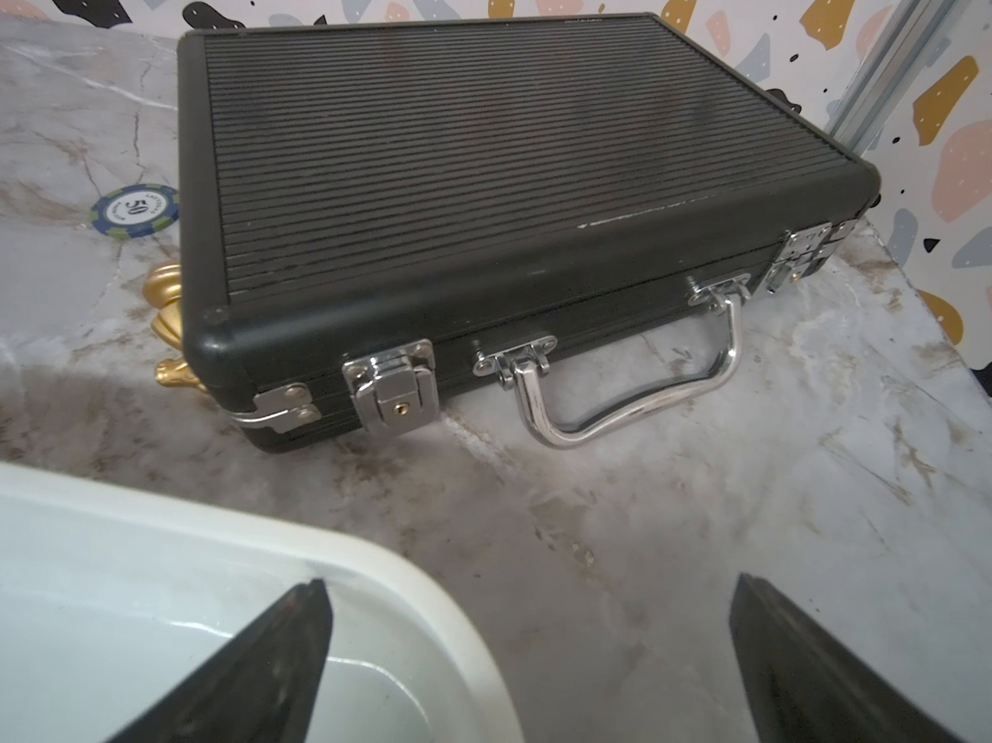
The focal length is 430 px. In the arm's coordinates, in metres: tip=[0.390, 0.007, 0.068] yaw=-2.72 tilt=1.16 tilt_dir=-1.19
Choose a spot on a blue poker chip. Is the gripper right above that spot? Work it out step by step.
Blue poker chip: pixel (138, 209)
Spot straight below the gripper: (515, 644)
Offset right in the image ≈ -0.201 m
Offset up in the image ≈ 0.172 m
Image right, in the arm's axes = (cos(yaw), sin(yaw)) = (cos(-2.72), sin(-2.72)) = (-0.912, -0.409)
Image up, in the arm's axes = (-sin(yaw), cos(yaw)) = (0.409, -0.912)
Move = offset right · image right + offset up · image up = -0.201 · (-0.912, -0.409) + 0.172 · (0.409, -0.912) = (0.254, -0.075) m
Target = tip + move = (0.390, 0.007) + (0.254, -0.075) = (0.644, -0.068) m
Length of the move = √(0.254² + (-0.075)²) = 0.265 m
Lined up (within 0.02 m)? 0.265 ≥ 0.02, so no
